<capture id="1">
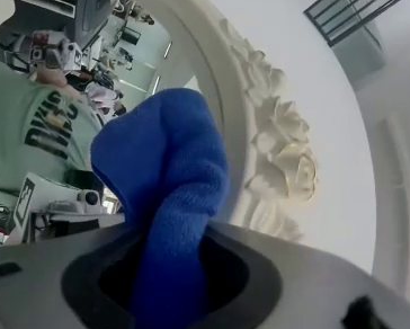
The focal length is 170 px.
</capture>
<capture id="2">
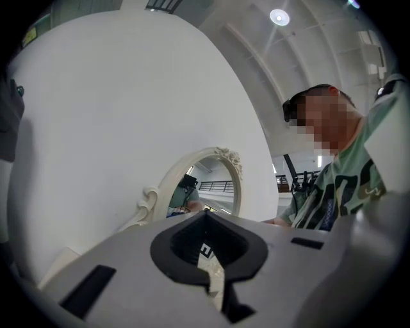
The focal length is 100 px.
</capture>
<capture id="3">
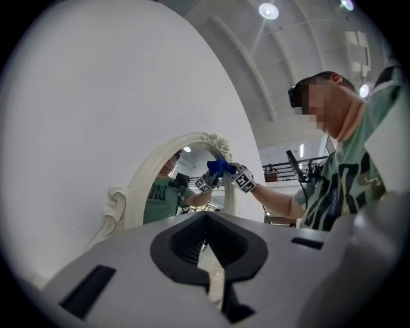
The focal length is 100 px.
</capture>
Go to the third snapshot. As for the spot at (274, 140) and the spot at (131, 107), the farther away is the spot at (274, 140).
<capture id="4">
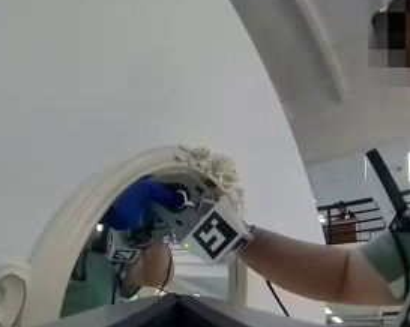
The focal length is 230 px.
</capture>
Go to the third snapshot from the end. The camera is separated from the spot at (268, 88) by three hundred twenty-five centimetres.
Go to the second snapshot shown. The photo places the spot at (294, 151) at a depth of four hundred twenty-five centimetres.
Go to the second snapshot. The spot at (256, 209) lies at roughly eighty-one centimetres from the camera.
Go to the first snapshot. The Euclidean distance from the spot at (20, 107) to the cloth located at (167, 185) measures fifty-four centimetres.
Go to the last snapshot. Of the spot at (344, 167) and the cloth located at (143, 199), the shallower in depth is the cloth located at (143, 199).
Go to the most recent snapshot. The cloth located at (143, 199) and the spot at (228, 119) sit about fifty-five centimetres from each other.
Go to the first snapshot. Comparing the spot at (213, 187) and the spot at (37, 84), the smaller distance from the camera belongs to the spot at (213, 187).
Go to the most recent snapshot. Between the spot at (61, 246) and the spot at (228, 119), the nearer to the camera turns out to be the spot at (61, 246).
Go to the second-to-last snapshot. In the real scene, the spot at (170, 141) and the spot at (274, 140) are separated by six hundred fifty centimetres, point to point.
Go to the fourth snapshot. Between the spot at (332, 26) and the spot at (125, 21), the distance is five hundred twenty-four centimetres.
